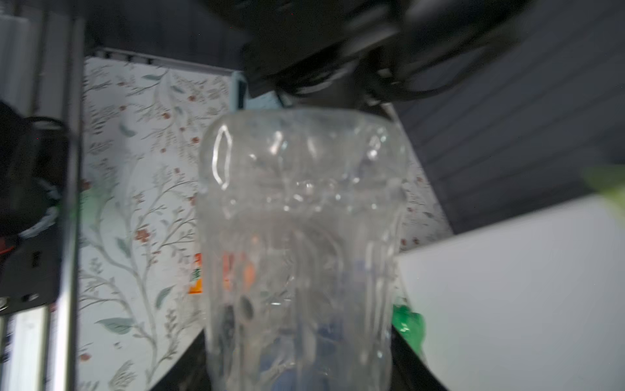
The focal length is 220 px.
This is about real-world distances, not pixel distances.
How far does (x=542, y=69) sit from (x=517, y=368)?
0.499 metres

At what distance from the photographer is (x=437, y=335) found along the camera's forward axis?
13.62 inches

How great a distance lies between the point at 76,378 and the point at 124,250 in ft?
0.395

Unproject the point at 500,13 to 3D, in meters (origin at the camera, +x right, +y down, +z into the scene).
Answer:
(0.094, -0.077, 0.103)

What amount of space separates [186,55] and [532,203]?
76.3 cm

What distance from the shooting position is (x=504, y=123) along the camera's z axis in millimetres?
484

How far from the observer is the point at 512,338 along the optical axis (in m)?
0.263

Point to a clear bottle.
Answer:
(301, 203)

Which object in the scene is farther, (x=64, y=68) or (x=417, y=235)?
(x=417, y=235)

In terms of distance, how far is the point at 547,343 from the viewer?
0.237 metres

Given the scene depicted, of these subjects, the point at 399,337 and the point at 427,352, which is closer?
the point at 399,337

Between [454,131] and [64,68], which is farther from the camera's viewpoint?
[454,131]

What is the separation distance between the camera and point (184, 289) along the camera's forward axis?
0.933 feet

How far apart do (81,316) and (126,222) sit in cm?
10.3

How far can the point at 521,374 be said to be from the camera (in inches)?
10.12

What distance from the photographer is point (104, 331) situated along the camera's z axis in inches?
9.45

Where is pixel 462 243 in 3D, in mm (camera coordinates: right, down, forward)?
(229, 71, 311)

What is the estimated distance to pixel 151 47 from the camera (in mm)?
415
